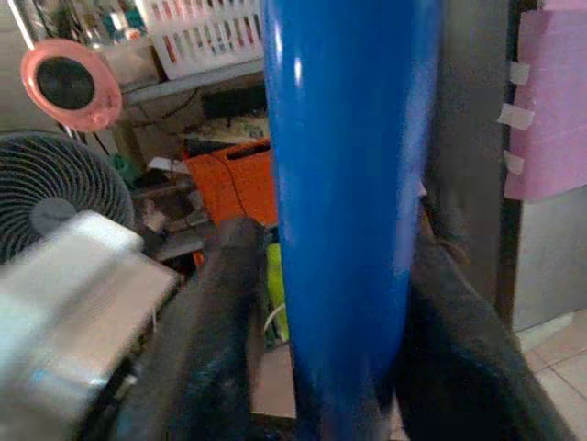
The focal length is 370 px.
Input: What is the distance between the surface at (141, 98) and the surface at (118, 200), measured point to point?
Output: 22.2 centimetres
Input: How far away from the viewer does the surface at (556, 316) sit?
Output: 88.1 centimetres
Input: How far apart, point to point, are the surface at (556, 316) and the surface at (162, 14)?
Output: 110.2 centimetres
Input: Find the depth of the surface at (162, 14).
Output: 69.4 centimetres
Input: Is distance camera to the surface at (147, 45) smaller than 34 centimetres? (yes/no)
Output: no
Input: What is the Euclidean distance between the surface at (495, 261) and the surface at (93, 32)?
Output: 107.7 centimetres
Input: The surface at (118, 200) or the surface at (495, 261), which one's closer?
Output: the surface at (118, 200)
